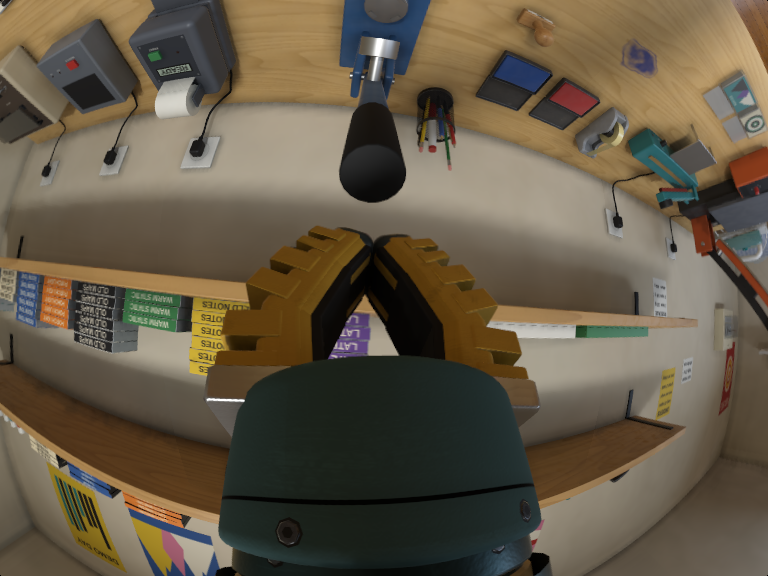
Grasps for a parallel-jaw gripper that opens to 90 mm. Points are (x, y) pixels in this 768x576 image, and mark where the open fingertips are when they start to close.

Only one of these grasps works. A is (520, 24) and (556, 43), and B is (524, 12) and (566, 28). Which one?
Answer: A

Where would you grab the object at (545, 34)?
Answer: [[530, 44], [552, 17]]

